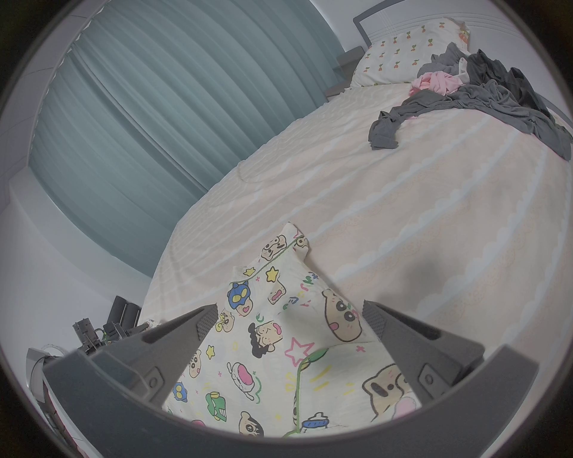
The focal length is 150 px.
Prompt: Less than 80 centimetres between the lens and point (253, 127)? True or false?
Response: False

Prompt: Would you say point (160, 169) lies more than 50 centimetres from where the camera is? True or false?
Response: True

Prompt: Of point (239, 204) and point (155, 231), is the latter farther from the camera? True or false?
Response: True

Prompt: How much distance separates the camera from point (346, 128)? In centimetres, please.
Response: Maybe 38.1 centimetres.

